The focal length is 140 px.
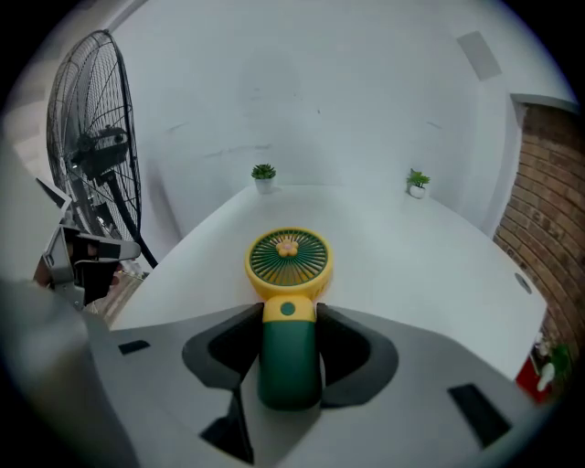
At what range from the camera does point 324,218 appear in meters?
0.26

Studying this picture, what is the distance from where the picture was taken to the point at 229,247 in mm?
195

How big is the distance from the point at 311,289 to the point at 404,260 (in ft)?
0.49

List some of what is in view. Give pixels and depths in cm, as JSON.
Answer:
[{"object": "white table", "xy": [412, 256], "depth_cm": 16.3}, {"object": "small yellow-and-green plastic hand fan", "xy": [287, 266], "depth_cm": 11.0}]

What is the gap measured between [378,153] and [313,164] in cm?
23.8

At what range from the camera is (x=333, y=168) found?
440 millimetres

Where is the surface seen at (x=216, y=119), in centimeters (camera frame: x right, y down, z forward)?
(-26.2, -40.9, 35.5)

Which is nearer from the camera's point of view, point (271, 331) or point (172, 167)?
point (271, 331)

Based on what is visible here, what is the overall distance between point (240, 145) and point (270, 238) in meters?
0.45

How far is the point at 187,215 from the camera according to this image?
0.56 metres

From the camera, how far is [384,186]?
1.496 ft

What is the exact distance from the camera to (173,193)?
50.6cm

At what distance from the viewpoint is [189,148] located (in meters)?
0.41

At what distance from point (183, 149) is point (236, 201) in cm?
37.6

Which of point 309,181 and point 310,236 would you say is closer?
point 310,236

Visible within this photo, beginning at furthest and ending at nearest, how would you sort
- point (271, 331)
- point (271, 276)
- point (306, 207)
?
point (306, 207), point (271, 276), point (271, 331)

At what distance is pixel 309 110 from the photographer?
34.2 cm

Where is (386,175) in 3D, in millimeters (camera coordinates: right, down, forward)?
(351, -229, 432)
